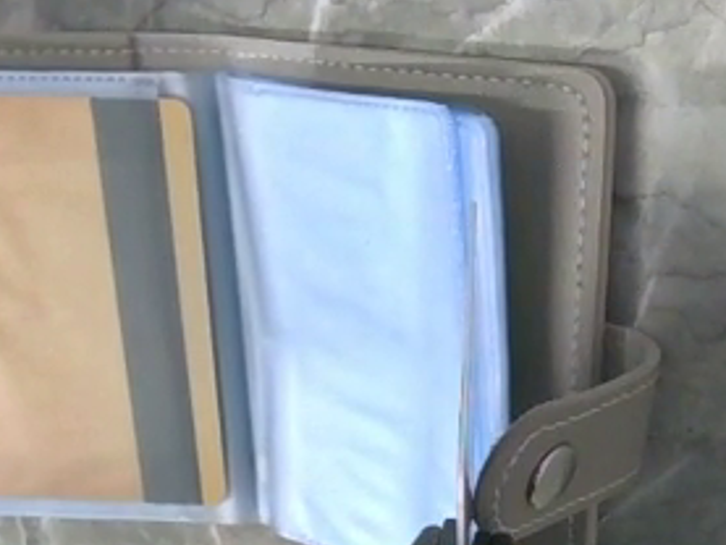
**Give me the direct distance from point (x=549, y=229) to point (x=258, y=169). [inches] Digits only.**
2.3

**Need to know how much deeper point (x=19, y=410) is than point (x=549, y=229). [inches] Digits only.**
2.5

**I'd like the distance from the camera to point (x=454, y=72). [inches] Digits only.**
7.6

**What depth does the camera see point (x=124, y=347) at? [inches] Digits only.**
9.4

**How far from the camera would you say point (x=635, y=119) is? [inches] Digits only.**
6.9

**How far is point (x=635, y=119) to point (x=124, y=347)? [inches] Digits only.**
4.6

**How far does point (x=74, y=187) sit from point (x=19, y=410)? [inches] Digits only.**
2.0

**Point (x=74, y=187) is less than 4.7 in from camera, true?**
no

